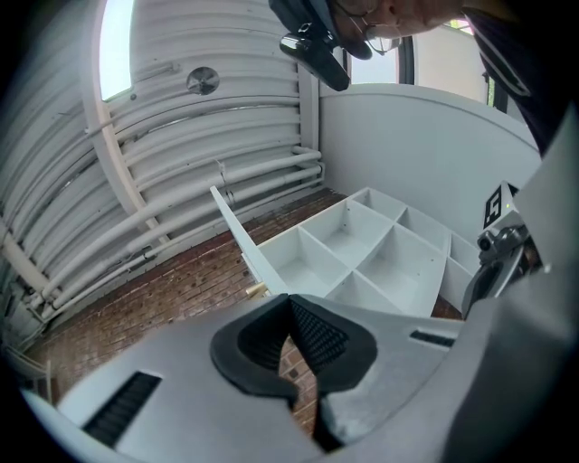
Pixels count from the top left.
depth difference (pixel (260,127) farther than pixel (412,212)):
18.2 inches
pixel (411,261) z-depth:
23.3 inches
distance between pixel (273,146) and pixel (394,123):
47.1 inches
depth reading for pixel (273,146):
54.5 inches
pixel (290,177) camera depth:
47.9 inches
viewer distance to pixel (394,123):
29.7 inches
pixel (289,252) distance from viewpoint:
28.3 inches
